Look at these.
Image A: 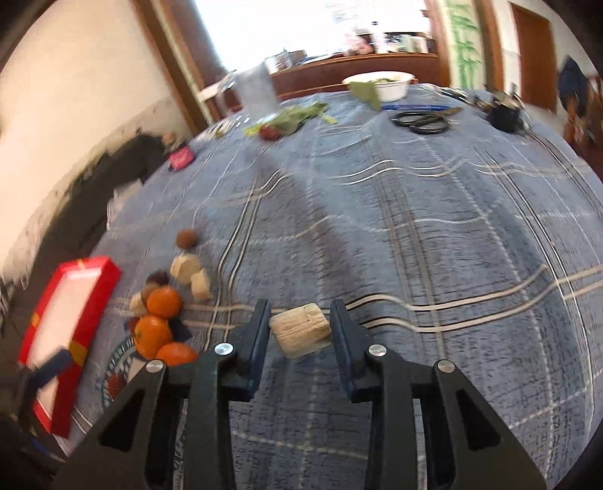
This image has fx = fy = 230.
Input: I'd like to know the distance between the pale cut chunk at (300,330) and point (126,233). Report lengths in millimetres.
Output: That's roughly 379 mm.
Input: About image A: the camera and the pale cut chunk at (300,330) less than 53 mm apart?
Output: no
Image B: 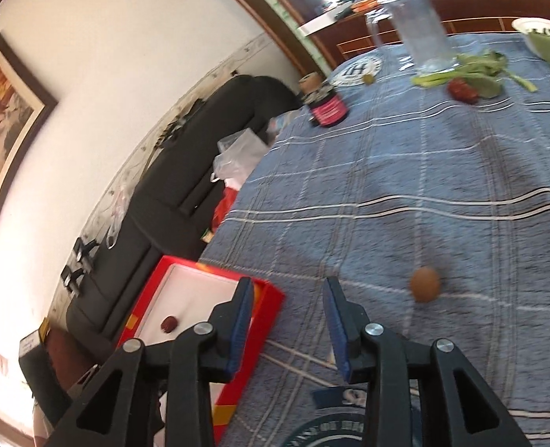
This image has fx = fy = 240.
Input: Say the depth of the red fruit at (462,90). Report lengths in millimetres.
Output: 187 mm, roughly.
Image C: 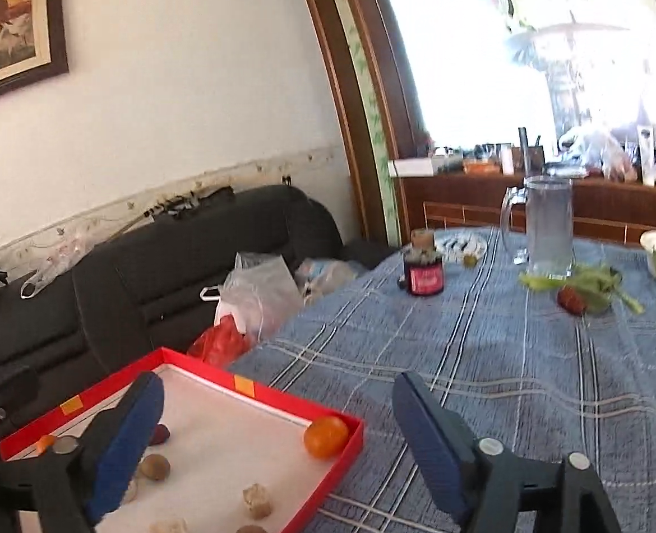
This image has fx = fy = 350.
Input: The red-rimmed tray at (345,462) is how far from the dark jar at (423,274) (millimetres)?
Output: 304 mm
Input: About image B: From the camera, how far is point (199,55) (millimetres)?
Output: About 1102 mm.
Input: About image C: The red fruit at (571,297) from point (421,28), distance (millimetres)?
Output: About 1348 mm apart.
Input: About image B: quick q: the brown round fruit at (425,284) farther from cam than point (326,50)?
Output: no
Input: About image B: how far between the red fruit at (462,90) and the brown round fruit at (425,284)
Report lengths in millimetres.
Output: Close to 241 mm.
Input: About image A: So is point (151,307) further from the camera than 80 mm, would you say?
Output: yes
